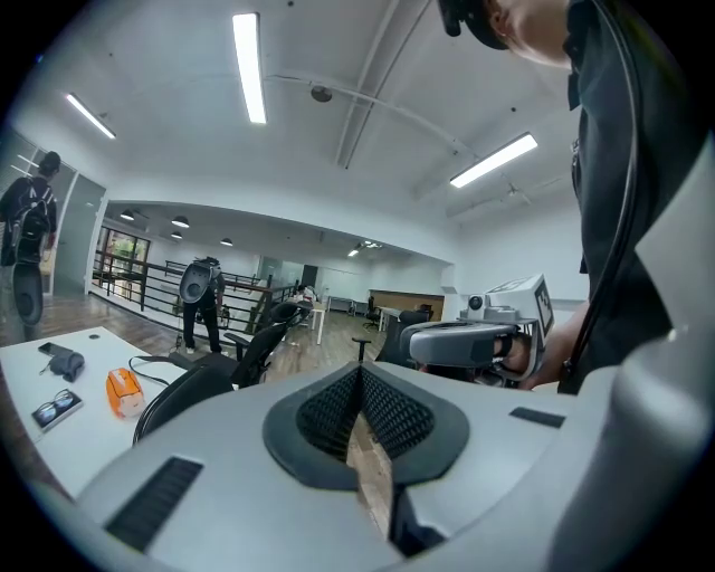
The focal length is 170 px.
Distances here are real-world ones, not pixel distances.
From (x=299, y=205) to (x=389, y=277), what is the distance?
4.013 metres

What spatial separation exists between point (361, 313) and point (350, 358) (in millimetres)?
3348

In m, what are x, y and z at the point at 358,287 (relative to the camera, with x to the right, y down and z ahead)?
(0.033, 0.265, 6.075)

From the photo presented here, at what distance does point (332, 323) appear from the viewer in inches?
216.93

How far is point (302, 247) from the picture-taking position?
537.0 cm

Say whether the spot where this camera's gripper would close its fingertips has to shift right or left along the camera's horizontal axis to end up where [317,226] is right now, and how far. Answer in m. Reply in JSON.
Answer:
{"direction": "left", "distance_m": 0.651}

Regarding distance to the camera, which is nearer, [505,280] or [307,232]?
[505,280]

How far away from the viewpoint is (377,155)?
2.410 m

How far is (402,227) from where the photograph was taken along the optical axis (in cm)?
308.9

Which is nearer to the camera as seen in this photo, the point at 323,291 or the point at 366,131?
the point at 366,131

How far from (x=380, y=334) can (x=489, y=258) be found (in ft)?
11.515

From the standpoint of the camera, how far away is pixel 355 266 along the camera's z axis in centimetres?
585.4

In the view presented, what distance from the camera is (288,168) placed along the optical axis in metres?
2.504

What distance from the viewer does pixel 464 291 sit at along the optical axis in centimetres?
323.1

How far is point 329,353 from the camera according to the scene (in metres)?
2.876

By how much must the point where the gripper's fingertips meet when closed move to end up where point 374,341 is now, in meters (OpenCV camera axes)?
(0.441, 1.499, 4.015)

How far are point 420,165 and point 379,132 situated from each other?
89.7 centimetres

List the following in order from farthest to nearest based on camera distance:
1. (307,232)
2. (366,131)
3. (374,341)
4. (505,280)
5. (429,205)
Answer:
(307,232) > (374,341) > (429,205) > (505,280) > (366,131)

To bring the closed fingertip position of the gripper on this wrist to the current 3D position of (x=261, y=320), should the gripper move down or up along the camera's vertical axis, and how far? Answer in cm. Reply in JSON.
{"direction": "down", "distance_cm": 61.4}

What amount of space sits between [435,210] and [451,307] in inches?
86.39

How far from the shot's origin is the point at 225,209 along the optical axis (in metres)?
2.242

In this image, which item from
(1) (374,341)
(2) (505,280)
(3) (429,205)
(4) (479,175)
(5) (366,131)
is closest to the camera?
(4) (479,175)

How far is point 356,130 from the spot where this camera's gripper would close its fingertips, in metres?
2.813

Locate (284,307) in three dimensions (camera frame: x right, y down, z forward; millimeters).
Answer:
(-376, 142, 826)

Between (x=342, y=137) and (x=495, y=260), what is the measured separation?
3317 millimetres

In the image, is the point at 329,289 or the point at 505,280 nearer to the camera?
the point at 505,280

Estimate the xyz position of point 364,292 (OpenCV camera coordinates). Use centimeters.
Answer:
(27.8, 43.2, 613.4)
